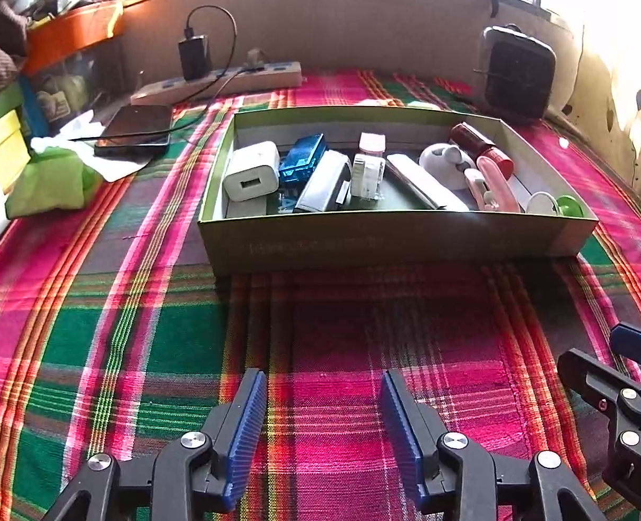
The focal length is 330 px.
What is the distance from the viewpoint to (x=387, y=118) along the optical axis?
0.820 ft

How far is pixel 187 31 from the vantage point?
35.9 cm

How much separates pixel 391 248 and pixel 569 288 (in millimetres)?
121

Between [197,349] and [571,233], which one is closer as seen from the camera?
[197,349]

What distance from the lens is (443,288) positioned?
157 millimetres

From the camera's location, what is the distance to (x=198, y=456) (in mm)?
65

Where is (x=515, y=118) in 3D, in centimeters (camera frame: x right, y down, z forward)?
(26.6, -20.3, 36.0)

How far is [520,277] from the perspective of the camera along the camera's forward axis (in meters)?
0.16

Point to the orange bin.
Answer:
[75, 34]

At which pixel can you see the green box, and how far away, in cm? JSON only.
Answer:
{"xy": [396, 245], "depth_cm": 15.6}

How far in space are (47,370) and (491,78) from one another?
52.0cm

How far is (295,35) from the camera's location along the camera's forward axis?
0.48 meters

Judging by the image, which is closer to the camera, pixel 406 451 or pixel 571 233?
pixel 406 451

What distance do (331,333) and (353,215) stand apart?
0.171 feet

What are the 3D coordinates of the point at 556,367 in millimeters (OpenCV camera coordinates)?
(117, 49, 123)

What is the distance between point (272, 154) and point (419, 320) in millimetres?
138

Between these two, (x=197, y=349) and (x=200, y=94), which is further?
(x=200, y=94)

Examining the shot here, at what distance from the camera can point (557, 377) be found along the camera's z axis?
0.391 ft

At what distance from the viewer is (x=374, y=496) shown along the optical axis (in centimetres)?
9.0
